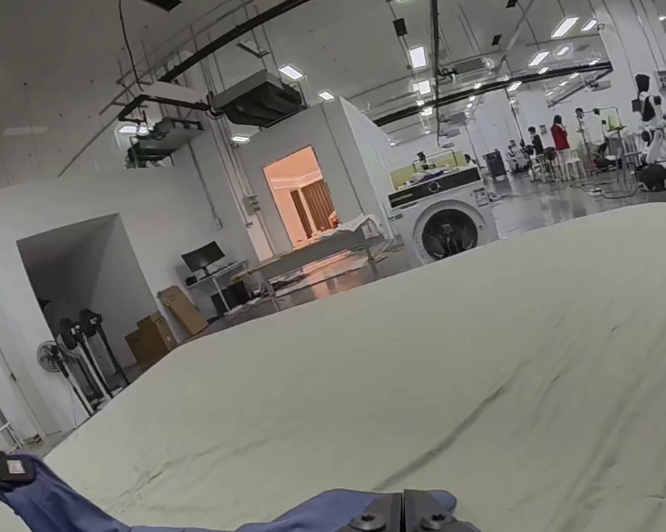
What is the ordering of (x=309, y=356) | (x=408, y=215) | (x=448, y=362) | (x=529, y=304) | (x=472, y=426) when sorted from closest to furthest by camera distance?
1. (x=472, y=426)
2. (x=448, y=362)
3. (x=529, y=304)
4. (x=309, y=356)
5. (x=408, y=215)

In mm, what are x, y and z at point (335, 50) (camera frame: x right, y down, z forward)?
(-167, -5300, 8362)

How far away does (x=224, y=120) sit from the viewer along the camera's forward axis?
284.52 inches

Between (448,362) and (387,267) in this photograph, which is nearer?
(448,362)

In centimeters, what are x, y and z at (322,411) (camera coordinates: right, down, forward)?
(-2.1, 21.3, 52.5)

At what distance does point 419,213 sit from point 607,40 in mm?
6670

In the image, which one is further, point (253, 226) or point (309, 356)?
point (253, 226)

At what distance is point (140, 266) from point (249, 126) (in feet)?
12.33

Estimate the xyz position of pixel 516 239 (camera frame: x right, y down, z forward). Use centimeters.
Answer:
(55.9, -9.8, 105.7)

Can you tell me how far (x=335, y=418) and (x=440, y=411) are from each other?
0.517 ft

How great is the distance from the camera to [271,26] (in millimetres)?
6909

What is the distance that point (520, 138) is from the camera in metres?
7.41

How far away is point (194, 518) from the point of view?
1.238ft

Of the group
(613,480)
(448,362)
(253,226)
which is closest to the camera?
(613,480)

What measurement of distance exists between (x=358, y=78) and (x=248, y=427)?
931.7 centimetres

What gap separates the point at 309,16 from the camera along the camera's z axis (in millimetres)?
6934

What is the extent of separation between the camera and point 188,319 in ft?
19.33

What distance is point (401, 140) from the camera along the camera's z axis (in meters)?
8.14

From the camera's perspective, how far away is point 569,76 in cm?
687.8

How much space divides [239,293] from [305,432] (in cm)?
646.1

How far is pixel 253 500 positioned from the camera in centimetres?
37.3

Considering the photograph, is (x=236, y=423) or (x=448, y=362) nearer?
(x=448, y=362)

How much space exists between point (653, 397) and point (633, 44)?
25.644ft
